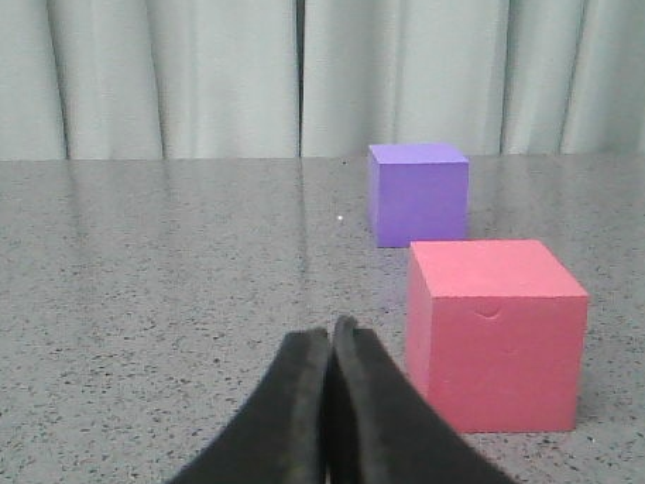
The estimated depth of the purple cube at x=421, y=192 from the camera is 18 in.
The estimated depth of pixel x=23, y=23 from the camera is 26 in.
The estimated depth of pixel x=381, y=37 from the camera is 28 in.
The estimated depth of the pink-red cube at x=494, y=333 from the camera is 10 in.
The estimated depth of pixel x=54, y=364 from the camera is 13 in.
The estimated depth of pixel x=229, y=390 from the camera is 12 in.
